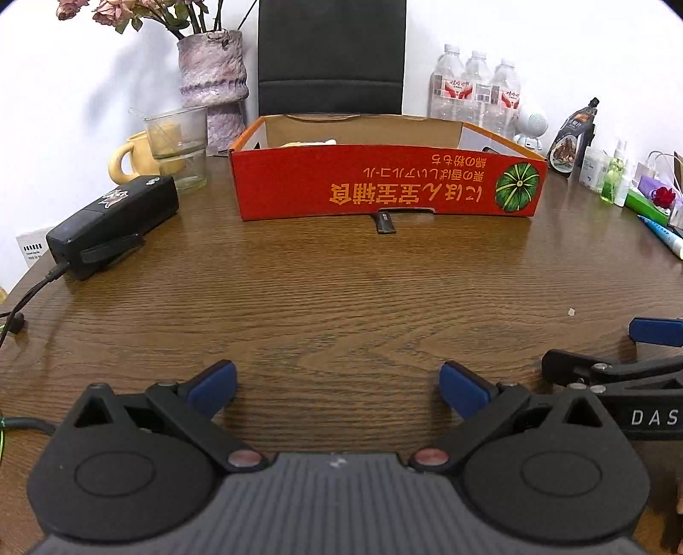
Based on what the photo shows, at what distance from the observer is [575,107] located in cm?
54.7

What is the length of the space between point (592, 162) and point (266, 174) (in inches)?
23.94

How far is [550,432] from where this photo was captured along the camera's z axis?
5.9 centimetres

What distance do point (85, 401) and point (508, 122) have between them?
0.79 meters

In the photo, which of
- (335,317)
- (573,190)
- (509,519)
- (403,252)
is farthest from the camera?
(573,190)

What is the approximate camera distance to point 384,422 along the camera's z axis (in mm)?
137

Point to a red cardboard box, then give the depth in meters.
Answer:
[384, 184], 0.281 meters

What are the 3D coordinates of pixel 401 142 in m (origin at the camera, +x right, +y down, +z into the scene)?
(0.098, -0.232, 0.466)

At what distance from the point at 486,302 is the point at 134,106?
2.596 ft

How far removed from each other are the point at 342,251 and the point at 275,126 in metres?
0.30

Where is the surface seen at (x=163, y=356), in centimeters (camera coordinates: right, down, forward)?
(-10.2, 4.0, 16.3)

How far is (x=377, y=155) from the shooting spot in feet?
0.86

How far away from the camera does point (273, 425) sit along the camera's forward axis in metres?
0.13

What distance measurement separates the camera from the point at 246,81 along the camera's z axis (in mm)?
525

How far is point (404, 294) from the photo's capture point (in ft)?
0.68

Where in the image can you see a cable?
(57, 270)

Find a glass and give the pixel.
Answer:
[179, 145]

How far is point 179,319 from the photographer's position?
18.6 cm

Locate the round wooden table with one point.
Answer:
[342,299]

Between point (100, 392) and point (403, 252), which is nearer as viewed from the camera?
point (100, 392)

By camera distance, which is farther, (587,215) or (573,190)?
(573,190)
